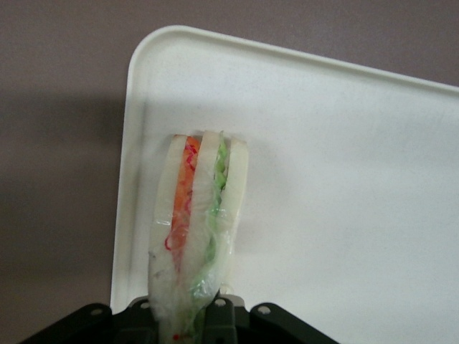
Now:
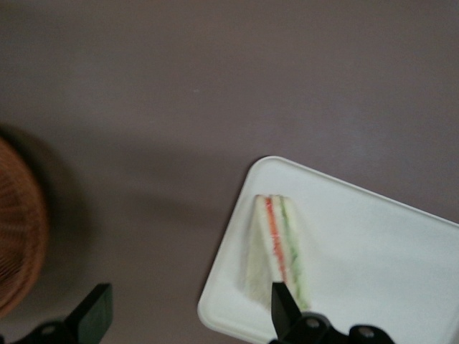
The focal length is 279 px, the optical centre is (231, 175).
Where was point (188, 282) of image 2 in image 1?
[83, 288]
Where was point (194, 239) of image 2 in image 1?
[71, 215]
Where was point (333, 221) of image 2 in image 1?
[314, 141]
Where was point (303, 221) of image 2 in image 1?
[257, 149]
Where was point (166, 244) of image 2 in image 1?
[23, 233]
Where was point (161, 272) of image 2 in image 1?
[32, 281]
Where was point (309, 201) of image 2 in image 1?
[263, 111]
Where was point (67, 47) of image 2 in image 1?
out of view
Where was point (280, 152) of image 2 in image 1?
[189, 18]
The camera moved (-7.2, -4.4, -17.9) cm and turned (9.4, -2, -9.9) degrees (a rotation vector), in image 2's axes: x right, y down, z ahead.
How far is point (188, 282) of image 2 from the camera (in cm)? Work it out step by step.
Same point in image 1: (83, 288)
Lens distortion: small
With the camera's turn undone = (83, 288) rotated by (-9.4, 2, 9.9) degrees = (62, 313)
Shift in x = 62 - 188 = -126 px
Pixels from centre = 62 - 231 = -169 px
Depth = (focal length × move right - pixels from centre × move ahead) / shift = (279 × (-7.2) - (-169) × (-17.9)) / (-126) = (-2008.8 - 3025.1) / (-126) = -5033.9 / (-126) = 40.0 cm
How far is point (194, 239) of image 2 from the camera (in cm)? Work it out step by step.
Same point in image 1: (71, 215)
Lens distortion: small
With the camera's turn undone = (71, 215) rotated by (-9.4, 2, 9.9) degrees = (71, 234)
Shift in x = 71 - 194 = -123 px
Pixels from centre = 71 - 231 = -160 px
Depth = (focal length × move right - pixels from centre × move ahead) / shift = (279 × (-7.2) - (-160) × (-17.9)) / (-123) = (-2008.8 - 2864) / (-123) = -4872.8 / (-123) = 39.6 cm
